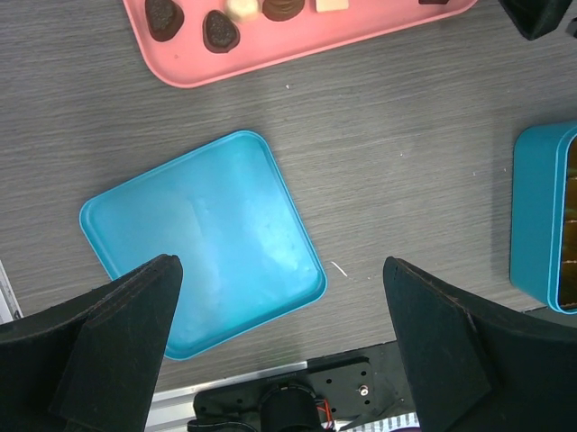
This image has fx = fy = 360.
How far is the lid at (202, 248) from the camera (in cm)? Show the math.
Real size ≈ 18.6 cm
Edge pixels: (164, 164), (241, 333)
Size in the image = √((241 − 164)² + (333 − 164)²) = 186 px
Distance from the camera = focal length × real size ÷ size in the image = 360 × 18.6 ÷ 186 = 36.0 cm
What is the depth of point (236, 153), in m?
0.33
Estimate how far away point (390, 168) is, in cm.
34.9
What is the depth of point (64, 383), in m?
0.07
